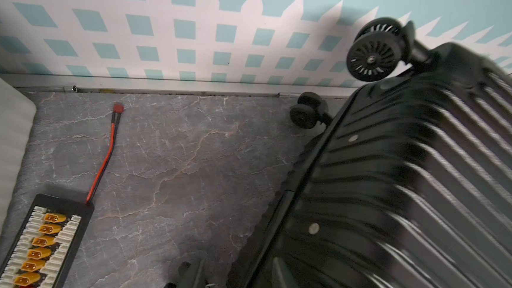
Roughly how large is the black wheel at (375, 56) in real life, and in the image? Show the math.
Real size ≈ 5.1 cm
Edges: (353, 43), (394, 68)
Apparent size = √((394 - 353)² + (68 - 43)²) = 48 px
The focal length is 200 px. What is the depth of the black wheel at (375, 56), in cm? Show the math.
Depth = focal length × real size / apparent size = 200 × 5.1 / 48 = 21.2 cm
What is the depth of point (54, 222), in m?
0.254
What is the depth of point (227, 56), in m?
0.337
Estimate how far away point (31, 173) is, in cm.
28.0
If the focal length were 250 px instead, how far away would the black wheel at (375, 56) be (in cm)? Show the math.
Depth = focal length × real size / apparent size = 250 × 5.1 / 48 = 26.6 cm
